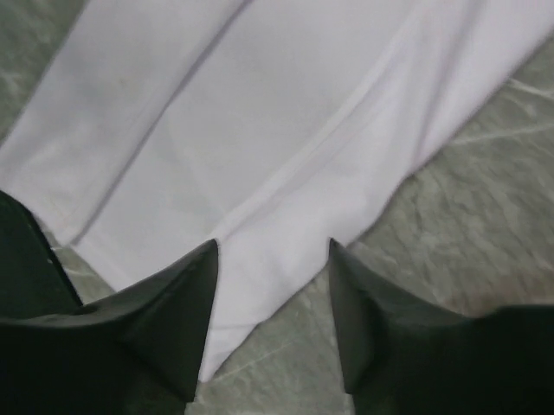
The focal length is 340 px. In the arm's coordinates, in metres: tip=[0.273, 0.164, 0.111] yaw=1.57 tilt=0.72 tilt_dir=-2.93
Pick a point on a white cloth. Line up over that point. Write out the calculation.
White cloth: at (260, 125)
Going straight down, the gripper lands at: (305, 205)
Error right in the picture ≈ -0.034 m
Error up in the picture ≈ 0.059 m
Picture right, in the arm's axes = (cos(yaw), sin(yaw)) = (cos(1.57), sin(1.57)) = (0.001, 1.000)
Picture up, in the arm's axes = (-sin(yaw), cos(yaw)) = (-1.000, 0.001)
Move = error right × picture right + error up × picture up = -0.034 × (0.001, 1.000) + 0.059 × (-1.000, 0.001) = (-0.059, -0.034) m
Goal = tip + move = (0.273, 0.164) + (-0.059, -0.034) = (0.214, 0.130) m
Length of the move = √((-0.059)² + (-0.034)²) = 0.068 m
Already lined up (within 0.02 m)? 0.068 ≥ 0.02, so no
